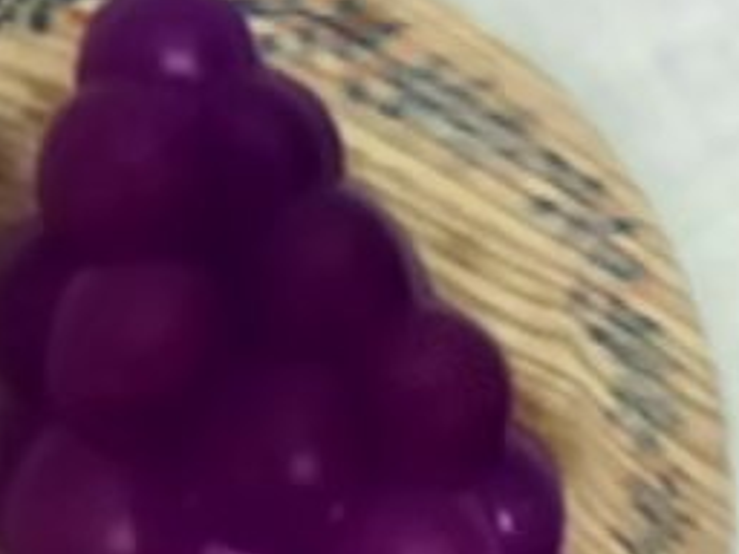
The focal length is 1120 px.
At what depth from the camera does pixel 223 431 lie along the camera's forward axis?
0.098 metres

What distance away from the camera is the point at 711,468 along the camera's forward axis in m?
0.283

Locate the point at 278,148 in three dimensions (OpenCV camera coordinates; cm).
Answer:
(-0.9, -1.3, 11.1)

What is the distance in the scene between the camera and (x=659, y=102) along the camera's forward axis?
0.295m

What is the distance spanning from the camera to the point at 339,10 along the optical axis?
26.2 cm

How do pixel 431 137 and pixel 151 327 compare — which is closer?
pixel 151 327

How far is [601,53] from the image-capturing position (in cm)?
29.1

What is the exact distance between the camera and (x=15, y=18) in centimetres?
24.4

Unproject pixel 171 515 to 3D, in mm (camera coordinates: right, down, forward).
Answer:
(-17, 21, 96)

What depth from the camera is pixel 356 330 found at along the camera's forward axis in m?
0.105

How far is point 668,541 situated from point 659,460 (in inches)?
0.86

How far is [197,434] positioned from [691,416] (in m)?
0.210

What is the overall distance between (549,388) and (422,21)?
95 mm

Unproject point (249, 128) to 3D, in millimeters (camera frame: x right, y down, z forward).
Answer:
(-12, -15, 110)

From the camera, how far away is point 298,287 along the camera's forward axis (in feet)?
0.344

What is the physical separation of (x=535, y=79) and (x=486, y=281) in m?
0.052

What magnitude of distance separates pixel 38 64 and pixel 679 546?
20.1 centimetres

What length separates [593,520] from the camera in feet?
0.909

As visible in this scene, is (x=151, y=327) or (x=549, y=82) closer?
(x=151, y=327)

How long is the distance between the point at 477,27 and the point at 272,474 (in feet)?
0.633
